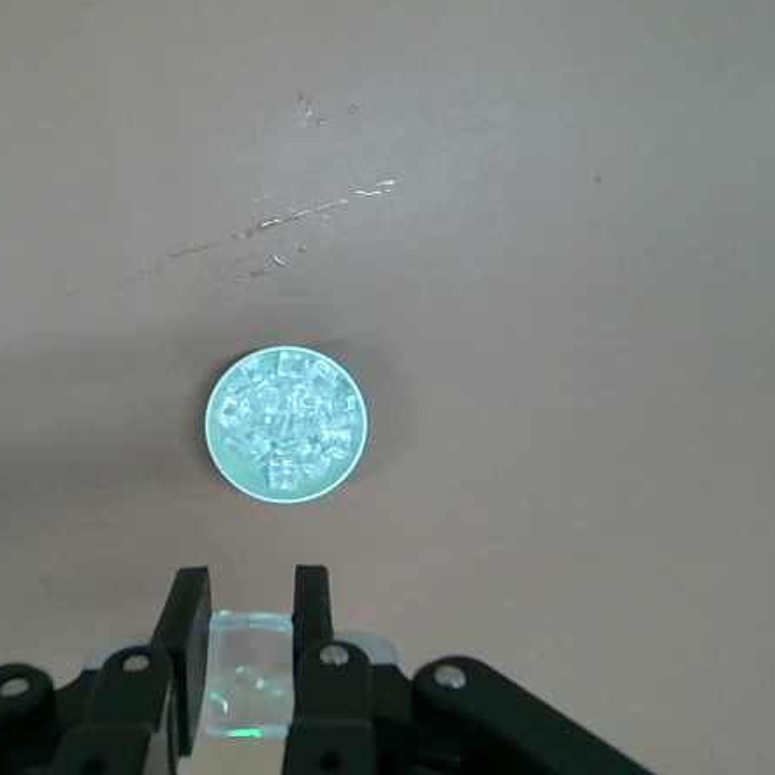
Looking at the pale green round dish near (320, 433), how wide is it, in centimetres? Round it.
13 cm

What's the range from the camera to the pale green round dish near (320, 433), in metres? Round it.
0.58 m

